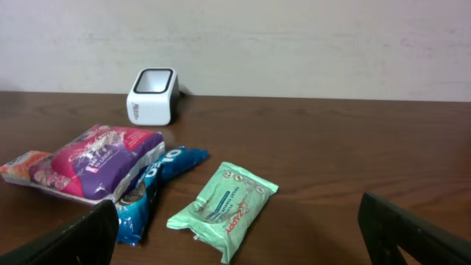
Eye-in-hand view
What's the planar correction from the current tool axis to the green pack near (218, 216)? left by 1.7 cm, down by 11.9 cm
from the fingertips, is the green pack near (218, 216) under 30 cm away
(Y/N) Y
